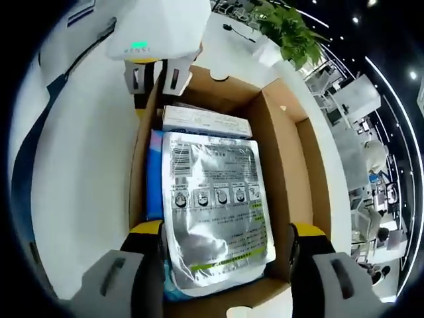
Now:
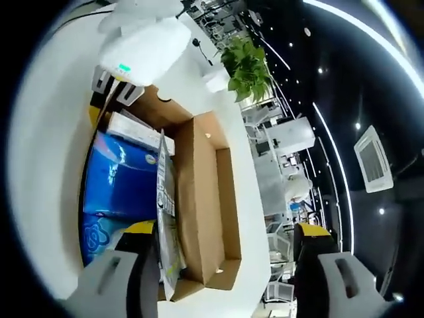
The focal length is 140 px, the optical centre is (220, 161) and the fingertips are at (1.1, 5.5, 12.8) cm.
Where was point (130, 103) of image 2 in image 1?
[180, 91]
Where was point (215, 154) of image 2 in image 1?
[296, 128]
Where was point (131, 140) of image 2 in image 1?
[195, 130]
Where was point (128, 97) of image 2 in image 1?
[175, 85]
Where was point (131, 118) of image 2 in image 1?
[188, 107]
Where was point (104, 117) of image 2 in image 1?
[156, 115]
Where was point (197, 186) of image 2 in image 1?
[284, 166]
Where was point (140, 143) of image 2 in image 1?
[207, 131]
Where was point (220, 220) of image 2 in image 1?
[311, 200]
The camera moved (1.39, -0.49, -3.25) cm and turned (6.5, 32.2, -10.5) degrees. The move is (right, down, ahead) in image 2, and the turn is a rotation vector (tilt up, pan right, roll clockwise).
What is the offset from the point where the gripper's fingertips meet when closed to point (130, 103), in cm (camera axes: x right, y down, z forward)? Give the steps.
Match in image 1: (180, 91)
Lens distortion: too large to triangulate
Estimated depth: about 14.3 cm
Right of the camera: about -11.9 cm
Down from the camera: about -7.7 cm
Offset = (right, down, depth) - fingertips = (-11.9, -7.7, 14.3) - (1.1, 5.5, 12.8) = (-13.0, -13.2, 1.5) cm
If I closed now, would that point be between the fingertips? no
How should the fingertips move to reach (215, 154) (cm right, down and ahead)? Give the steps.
Match in image 1: (296, 128)
Lens distortion: too large to triangulate
Estimated depth: about 37.0 cm
Right of the camera = (x - centre x) * depth / focal length = (215 - 220) * 37.0 / 140 = -1.3 cm
Down from the camera = (y - centre y) * depth / focal length = (154 - 161) * 37.0 / 140 = -1.9 cm
Offset = (right, down, depth) - fingertips = (-1.3, -1.9, 37.0) - (1.1, 5.5, 12.8) = (-2.4, -7.4, 24.2) cm
If I closed now, would that point be between the fingertips? no
